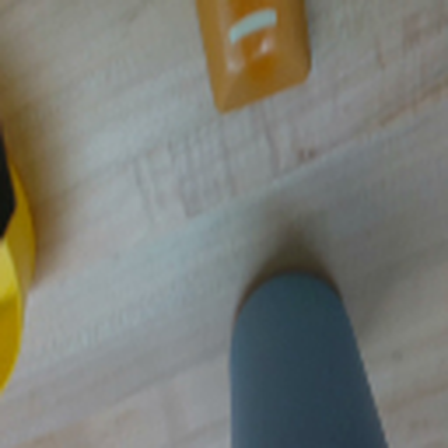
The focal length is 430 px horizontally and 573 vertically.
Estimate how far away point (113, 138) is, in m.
0.230
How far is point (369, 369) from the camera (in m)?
0.281
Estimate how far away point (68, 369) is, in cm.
27.6
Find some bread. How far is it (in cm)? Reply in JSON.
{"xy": [257, 47], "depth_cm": 19.3}
